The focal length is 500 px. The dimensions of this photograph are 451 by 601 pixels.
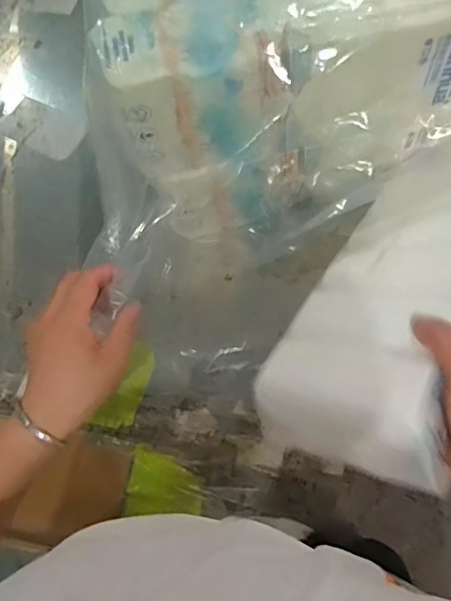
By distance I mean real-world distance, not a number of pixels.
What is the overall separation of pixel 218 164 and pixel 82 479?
1.208 feet

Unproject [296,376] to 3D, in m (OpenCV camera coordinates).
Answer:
(0.056, 0.059, 0.397)

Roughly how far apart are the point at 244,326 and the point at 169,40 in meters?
0.333

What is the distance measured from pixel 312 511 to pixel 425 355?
261 millimetres

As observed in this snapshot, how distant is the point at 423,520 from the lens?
0.515m

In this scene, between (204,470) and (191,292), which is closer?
(204,470)

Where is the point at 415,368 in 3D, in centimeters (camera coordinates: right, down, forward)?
(12.7, 4.5, 33.3)

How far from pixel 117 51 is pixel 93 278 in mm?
209

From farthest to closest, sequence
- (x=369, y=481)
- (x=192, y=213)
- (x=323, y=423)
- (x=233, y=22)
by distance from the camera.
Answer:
(x=192, y=213), (x=369, y=481), (x=233, y=22), (x=323, y=423)

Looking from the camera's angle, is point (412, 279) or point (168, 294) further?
point (168, 294)

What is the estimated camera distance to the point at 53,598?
0.254 metres

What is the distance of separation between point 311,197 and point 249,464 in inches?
12.76

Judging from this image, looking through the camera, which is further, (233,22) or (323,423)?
(233,22)

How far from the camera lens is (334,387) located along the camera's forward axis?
15.17 inches

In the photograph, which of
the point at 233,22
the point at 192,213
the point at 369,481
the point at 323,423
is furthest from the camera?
the point at 192,213

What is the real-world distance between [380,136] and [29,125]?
528mm

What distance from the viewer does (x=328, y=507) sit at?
526mm

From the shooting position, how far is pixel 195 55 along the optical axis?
42.5cm

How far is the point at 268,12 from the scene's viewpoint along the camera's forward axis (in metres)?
0.435

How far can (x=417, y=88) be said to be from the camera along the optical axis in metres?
0.485

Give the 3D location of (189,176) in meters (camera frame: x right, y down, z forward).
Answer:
(-0.039, -0.137, 0.545)

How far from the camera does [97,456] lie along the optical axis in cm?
55.9

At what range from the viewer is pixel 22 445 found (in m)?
0.368
